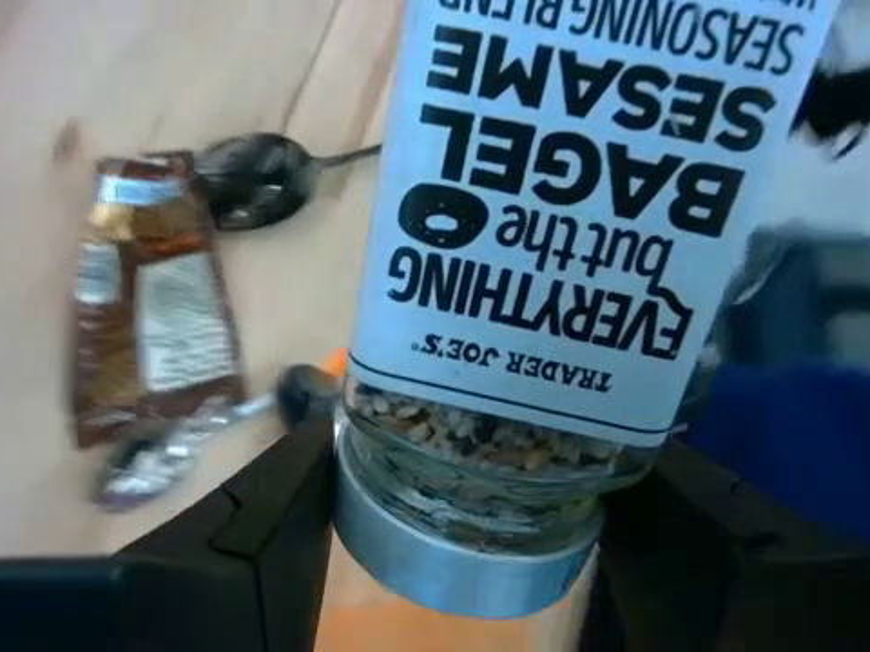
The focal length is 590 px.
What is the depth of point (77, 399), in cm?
24.6
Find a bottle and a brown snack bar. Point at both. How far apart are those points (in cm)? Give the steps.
Bottle: at (588, 120), depth ≈ 5.8 cm
Brown snack bar: at (156, 346), depth ≈ 26.3 cm
Offset in the image plane ≈ 13.2 cm
Depth offset = 26.3 - 5.8 = 20.5 cm
Straight-line distance = √(offset in the image plane² + depth offset²) = √(13.2² + 20.5²) = 24.4 cm
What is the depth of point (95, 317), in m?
0.237
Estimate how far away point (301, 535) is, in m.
0.073
